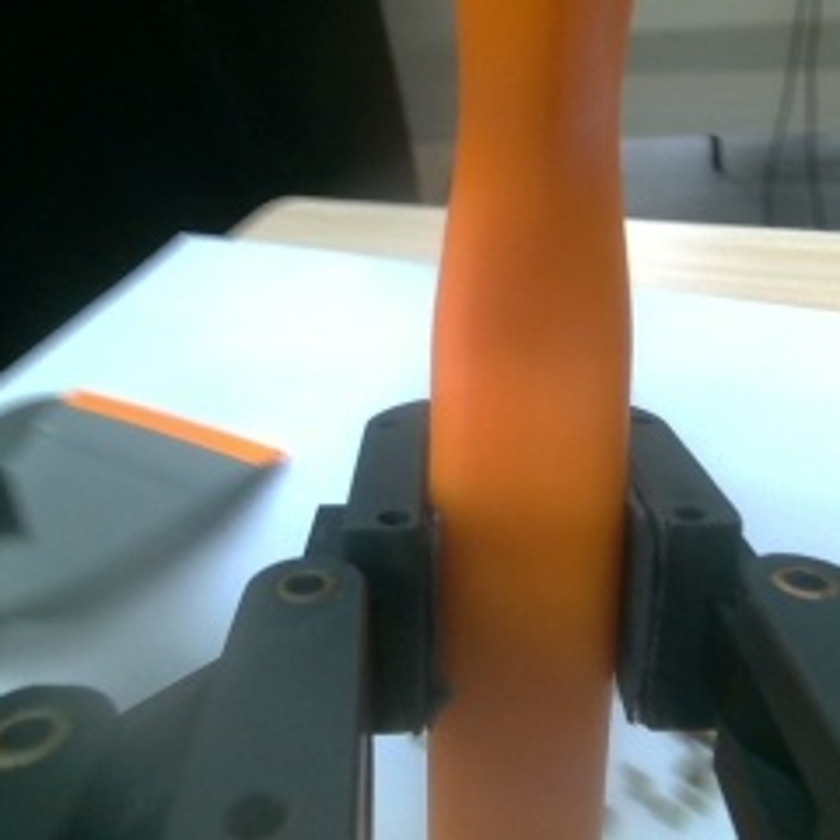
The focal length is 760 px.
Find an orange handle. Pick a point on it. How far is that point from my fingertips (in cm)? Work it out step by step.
Where the fingertips would meet: at (499, 462), depth ≈ 11.2 cm
Orange handle: at (530, 372), depth ≈ 7.8 cm
Ahead = object depth − fingertip depth = 7.8 − 11.2 = -3.4 cm
Right of the fingertips ≈ 0.0 cm
Down from the fingertips ≈ -1.1 cm
Distance = √(ahead² + right² + down²) = √((-3.4)² + 0.0² + (-1.1)²) = 3.6 cm
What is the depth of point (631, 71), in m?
1.376
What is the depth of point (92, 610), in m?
0.329
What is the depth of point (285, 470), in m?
0.367
